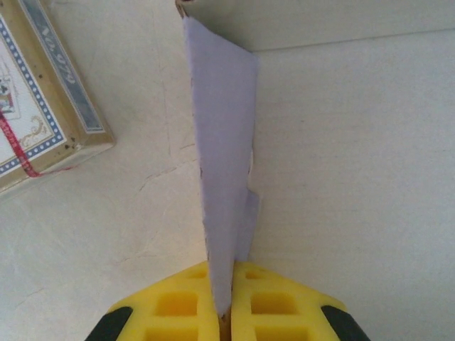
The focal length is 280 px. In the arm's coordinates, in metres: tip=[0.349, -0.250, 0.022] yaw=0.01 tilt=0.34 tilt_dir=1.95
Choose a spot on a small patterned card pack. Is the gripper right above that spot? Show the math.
Small patterned card pack: pixel (39, 121)
Going straight down, the gripper lands at: (227, 271)
Error right in the picture: about -0.048 m
Error up in the picture: about 0.051 m
Picture right, in the arm's axes = (cos(yaw), sin(yaw)) = (cos(0.01), sin(0.01)) = (1.000, 0.010)
Picture up, in the arm's axes = (-sin(yaw), cos(yaw)) = (-0.010, 1.000)
Move = error right * picture right + error up * picture up = -0.048 * (1.000, 0.010) + 0.051 * (-0.010, 1.000) = (-0.049, 0.051) m
Target = tip + move = (0.349, -0.250) + (-0.049, 0.051) = (0.300, -0.199) m
Distance to move = sqrt((-0.049)^2 + 0.051^2) = 0.071 m
Lined up (within 0.02 m)? 0.071 >= 0.02, so no
